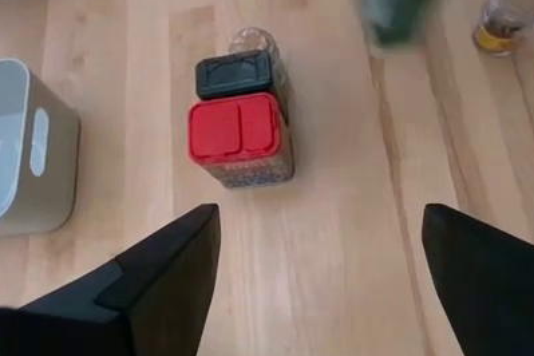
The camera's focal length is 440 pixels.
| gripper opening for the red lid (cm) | 6.4 |
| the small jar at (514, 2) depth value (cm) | 32.4 |
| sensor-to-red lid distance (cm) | 30.1 |
